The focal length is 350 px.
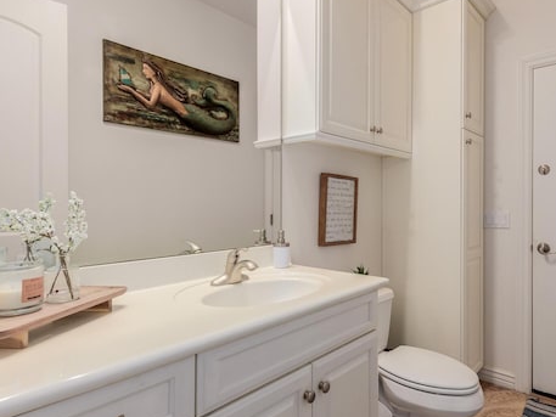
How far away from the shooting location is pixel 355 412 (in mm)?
1182

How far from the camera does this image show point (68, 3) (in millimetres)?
1136

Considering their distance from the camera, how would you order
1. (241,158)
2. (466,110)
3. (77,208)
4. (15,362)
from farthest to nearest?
(466,110) → (241,158) → (77,208) → (15,362)

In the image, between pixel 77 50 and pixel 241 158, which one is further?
pixel 241 158

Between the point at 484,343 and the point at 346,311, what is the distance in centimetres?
165

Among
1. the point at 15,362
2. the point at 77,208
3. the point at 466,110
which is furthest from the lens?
the point at 466,110

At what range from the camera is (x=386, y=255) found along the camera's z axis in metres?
2.26

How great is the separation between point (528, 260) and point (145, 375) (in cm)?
222

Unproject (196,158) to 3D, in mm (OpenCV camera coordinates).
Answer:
(-314, -199, 1434)

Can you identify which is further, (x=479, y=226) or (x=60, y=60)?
(x=479, y=226)

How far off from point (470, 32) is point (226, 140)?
164cm

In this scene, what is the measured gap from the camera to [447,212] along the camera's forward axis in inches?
76.5

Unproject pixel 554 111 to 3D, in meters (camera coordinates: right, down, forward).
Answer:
(1.67, -0.59, 1.90)

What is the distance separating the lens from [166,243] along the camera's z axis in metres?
1.33

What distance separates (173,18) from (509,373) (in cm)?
269

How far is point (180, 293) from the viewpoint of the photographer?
1216 millimetres

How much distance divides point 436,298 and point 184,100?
5.70 ft

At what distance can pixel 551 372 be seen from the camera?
1.92 meters

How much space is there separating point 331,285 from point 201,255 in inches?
20.9

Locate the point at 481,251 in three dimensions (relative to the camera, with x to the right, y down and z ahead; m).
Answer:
(1.33, 0.28, 2.13)

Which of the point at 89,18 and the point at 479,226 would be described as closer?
the point at 89,18

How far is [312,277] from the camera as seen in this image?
140 cm

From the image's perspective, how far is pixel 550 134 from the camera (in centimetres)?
191
